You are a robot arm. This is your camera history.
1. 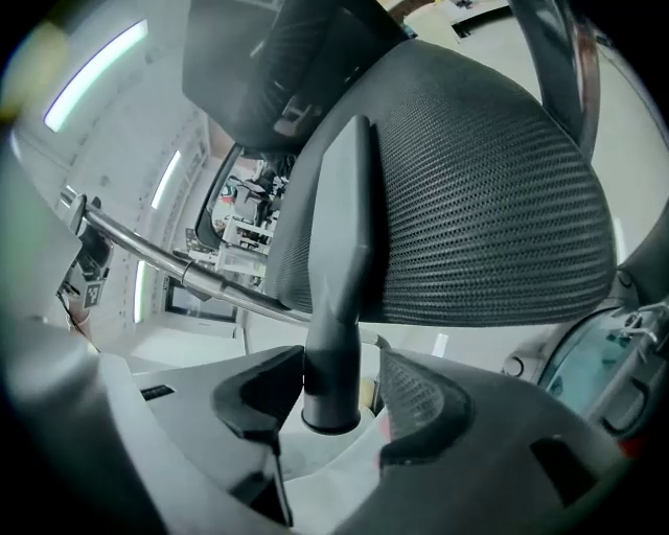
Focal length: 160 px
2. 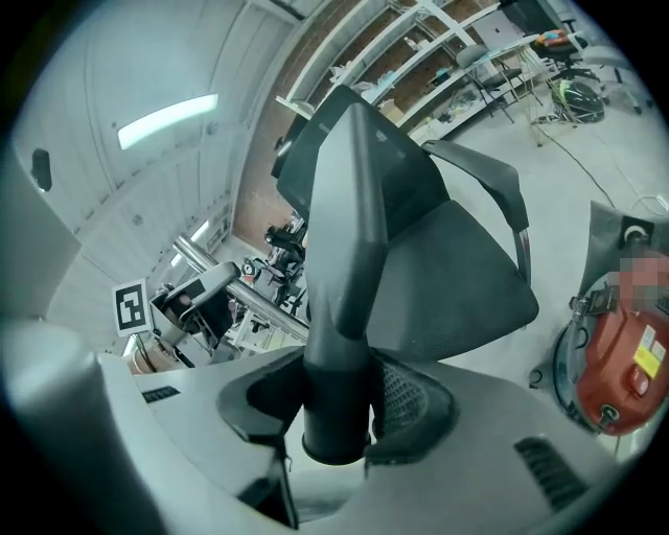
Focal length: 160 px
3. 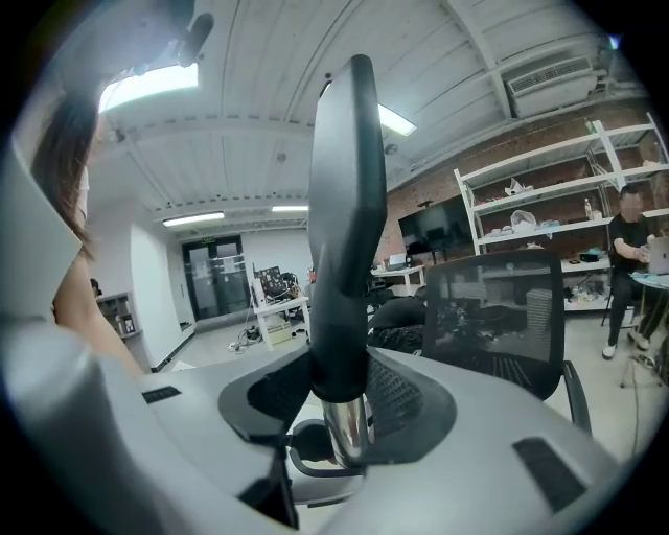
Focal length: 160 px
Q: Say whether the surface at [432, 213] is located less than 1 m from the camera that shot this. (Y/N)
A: N
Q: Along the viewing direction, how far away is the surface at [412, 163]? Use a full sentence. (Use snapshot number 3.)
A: The scene depth at the surface at [412, 163] is 2.87 m.
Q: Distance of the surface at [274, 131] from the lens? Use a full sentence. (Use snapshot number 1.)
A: Seen from the camera, the surface at [274, 131] lies at a depth of 0.33 m.
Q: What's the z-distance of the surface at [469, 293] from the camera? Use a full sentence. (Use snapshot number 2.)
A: The camera sees the surface at [469, 293] at a depth of 0.30 m.
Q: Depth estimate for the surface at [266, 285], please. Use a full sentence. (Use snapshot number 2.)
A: Relative to the camera, the surface at [266, 285] sits at a depth of 2.46 m.
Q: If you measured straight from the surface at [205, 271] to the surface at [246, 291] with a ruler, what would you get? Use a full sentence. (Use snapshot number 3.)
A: The direct distance between the surface at [205, 271] and the surface at [246, 291] works out to 1.53 m.
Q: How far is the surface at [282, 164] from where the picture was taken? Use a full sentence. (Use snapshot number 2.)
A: From where the picture was taken, the surface at [282, 164] is about 2.50 m away.
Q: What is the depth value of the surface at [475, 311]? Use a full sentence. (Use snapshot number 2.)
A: Looking through the camera, the surface at [475, 311] is about 0.27 m away.
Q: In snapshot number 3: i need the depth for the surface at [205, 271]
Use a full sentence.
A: The camera is separated from the surface at [205, 271] by 4.31 m.
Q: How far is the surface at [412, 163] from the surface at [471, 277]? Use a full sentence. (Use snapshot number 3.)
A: The distance from the surface at [412, 163] to the surface at [471, 277] is 3.55 m.
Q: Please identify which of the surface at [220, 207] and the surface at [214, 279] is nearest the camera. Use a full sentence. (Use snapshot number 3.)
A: Between the surface at [220, 207] and the surface at [214, 279], the one more in the foreground is the surface at [220, 207].
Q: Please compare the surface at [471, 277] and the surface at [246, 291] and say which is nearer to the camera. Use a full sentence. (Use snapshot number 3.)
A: Of the surface at [471, 277] and the surface at [246, 291], the shallower in depth is the surface at [471, 277].
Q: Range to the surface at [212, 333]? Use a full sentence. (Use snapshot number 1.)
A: The surface at [212, 333] is at a depth of 4.01 m.
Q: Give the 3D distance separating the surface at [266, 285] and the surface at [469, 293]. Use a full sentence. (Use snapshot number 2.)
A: The straight-line distance between the surface at [266, 285] and the surface at [469, 293] is 2.62 m.
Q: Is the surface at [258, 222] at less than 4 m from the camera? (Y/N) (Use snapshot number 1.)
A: Y
